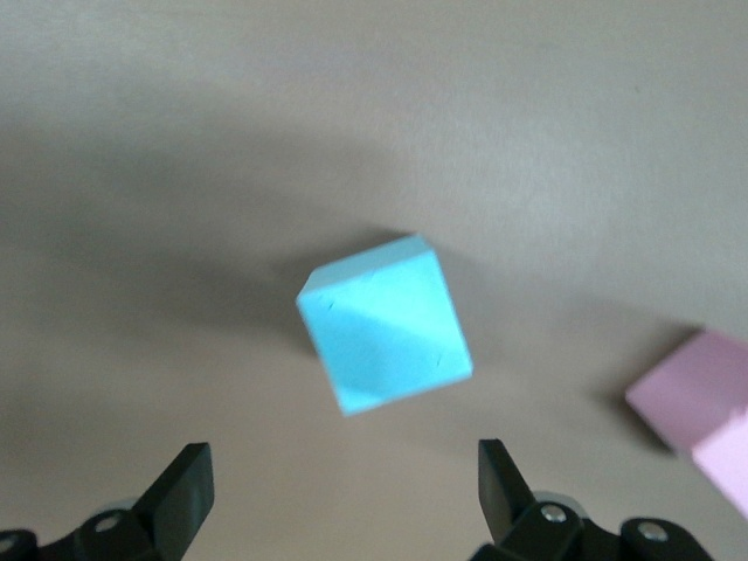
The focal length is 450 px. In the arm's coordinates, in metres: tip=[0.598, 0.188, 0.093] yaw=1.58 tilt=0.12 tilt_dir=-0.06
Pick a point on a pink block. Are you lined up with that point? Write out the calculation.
Pink block: at (695, 403)
Spot straight below the gripper: (352, 401)
Error right in the picture ≈ 0.174 m
Error up in the picture ≈ -0.020 m
Picture right, in the arm's axes = (cos(yaw), sin(yaw)) = (cos(1.58), sin(1.58)) = (-0.009, 1.000)
Picture up, in the arm's axes = (-sin(yaw), cos(yaw)) = (-1.000, -0.009)
Move = error right * picture right + error up * picture up = 0.174 * (-0.009, 1.000) + (-0.020) * (-1.000, -0.009) = (0.018, 0.174) m
Goal = tip + move = (0.598, 0.188) + (0.018, 0.174) = (0.616, 0.362) m
Length of the move = sqrt(0.018^2 + 0.174^2) = 0.175 m
Lined up (within 0.02 m)? 0.175 >= 0.02, so no
